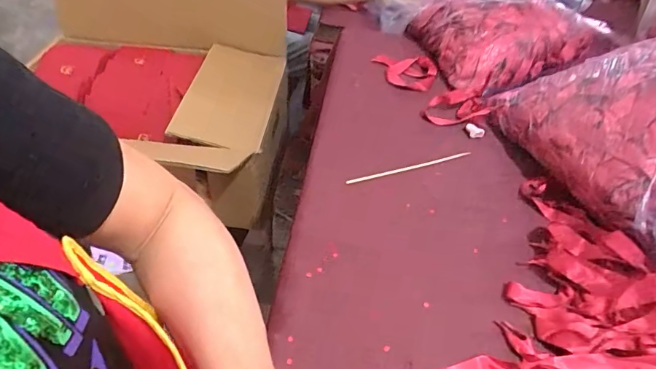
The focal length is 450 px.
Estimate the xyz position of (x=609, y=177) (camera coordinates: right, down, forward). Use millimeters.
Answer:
(325, -8, 521)

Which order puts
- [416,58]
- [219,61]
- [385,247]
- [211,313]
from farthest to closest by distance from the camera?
[219,61], [416,58], [385,247], [211,313]

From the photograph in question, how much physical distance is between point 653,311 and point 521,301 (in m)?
0.117

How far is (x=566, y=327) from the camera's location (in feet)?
1.486

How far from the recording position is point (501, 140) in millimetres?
676

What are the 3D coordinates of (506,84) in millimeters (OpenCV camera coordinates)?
(303, -169, 770)

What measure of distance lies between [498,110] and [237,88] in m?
0.758

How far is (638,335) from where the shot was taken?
0.425 meters

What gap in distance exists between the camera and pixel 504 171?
651mm

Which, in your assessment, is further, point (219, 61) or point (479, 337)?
point (219, 61)

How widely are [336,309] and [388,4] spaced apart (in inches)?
33.73

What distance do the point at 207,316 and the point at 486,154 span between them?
0.522 metres

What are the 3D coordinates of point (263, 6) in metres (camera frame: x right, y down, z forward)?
(-0.187, -0.517, 1.313)

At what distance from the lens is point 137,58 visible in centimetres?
114.6

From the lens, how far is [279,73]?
1157mm

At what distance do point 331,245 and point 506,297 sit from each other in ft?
0.667

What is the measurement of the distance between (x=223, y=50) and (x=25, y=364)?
1.109 metres

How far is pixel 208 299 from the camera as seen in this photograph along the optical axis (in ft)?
0.889

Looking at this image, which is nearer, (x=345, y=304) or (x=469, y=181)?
(x=345, y=304)

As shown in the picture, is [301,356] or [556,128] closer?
[301,356]

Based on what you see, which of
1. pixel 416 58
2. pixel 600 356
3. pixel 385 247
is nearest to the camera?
pixel 600 356

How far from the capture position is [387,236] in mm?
557

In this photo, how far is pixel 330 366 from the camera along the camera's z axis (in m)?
0.444
